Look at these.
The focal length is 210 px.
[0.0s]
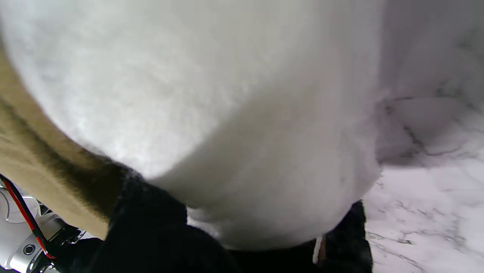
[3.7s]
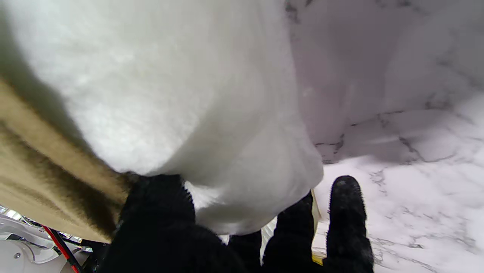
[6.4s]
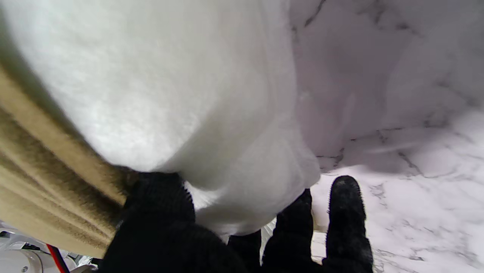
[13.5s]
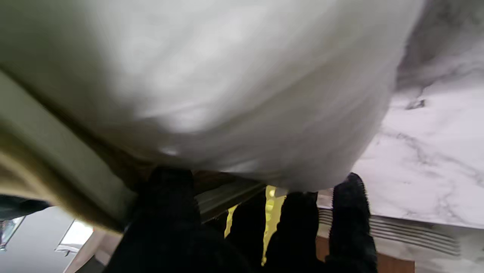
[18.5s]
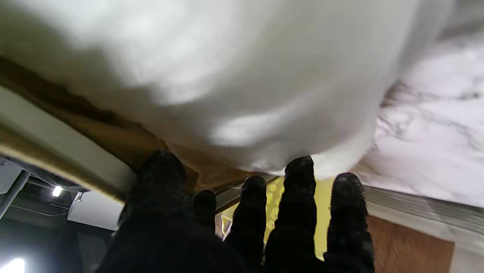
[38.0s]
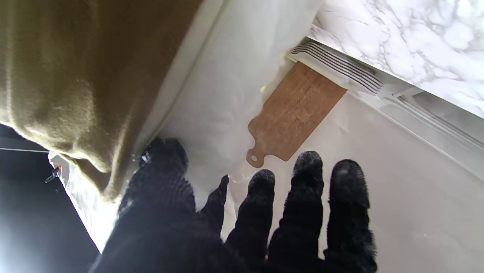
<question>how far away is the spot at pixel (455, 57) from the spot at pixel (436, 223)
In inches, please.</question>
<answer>13.3 inches.</answer>
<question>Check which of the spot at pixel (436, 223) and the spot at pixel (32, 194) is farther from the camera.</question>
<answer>The spot at pixel (32, 194).</answer>
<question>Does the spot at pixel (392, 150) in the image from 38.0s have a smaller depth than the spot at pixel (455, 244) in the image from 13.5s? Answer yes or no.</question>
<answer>No.</answer>
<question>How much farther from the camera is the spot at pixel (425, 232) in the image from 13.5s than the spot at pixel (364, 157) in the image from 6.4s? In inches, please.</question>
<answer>8.3 inches.</answer>
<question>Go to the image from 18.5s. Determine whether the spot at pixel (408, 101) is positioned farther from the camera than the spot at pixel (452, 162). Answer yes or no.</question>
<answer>No.</answer>
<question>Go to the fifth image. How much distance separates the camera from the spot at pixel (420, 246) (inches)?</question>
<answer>14.1 inches.</answer>
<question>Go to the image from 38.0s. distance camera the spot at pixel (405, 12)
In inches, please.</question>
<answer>10.4 inches.</answer>
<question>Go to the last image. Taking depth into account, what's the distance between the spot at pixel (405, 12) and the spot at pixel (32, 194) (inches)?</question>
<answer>149.8 inches.</answer>
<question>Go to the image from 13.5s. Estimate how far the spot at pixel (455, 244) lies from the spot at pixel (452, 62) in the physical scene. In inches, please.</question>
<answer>14.0 inches.</answer>
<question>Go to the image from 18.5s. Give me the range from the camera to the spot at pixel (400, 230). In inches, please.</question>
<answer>15.2 inches.</answer>
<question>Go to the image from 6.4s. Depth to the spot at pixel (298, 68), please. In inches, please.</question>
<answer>4.1 inches.</answer>
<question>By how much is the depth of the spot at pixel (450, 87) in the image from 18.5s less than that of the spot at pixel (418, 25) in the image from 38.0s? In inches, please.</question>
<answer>4.5 inches.</answer>
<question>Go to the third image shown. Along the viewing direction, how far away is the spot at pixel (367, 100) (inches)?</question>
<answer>4.0 inches.</answer>
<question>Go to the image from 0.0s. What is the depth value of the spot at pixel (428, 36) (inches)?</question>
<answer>3.1 inches.</answer>
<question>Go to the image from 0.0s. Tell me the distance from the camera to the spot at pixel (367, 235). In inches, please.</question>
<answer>8.7 inches.</answer>
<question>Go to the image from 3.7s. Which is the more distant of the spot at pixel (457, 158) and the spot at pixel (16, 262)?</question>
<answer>The spot at pixel (16, 262).</answer>
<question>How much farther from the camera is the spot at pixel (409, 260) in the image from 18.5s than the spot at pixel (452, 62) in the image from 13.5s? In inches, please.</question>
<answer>9.5 inches.</answer>
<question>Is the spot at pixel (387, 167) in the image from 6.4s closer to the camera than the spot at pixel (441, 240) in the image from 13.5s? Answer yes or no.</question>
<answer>Yes.</answer>
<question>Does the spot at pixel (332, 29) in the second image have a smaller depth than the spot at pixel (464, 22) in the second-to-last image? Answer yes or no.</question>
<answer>Yes.</answer>
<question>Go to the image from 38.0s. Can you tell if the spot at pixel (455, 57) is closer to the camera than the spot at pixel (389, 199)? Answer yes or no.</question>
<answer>Yes.</answer>
